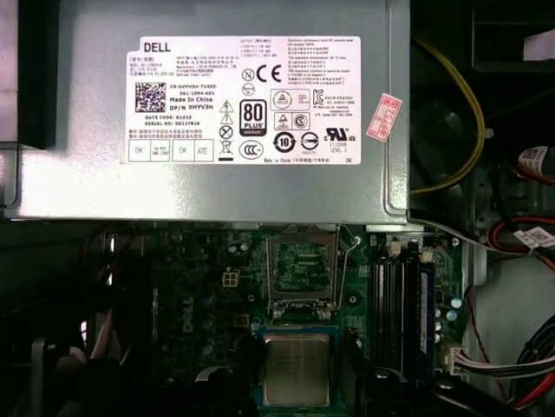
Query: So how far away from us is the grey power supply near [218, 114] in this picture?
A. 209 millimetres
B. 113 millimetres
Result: B. 113 millimetres
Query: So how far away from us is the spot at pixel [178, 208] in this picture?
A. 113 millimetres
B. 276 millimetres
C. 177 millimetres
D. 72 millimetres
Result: A. 113 millimetres
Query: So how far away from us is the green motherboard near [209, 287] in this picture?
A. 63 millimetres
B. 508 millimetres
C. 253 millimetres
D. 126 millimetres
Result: C. 253 millimetres
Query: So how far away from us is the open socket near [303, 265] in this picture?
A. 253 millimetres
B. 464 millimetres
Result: A. 253 millimetres
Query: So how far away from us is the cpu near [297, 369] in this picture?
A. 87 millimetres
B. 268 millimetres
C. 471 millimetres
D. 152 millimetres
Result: D. 152 millimetres
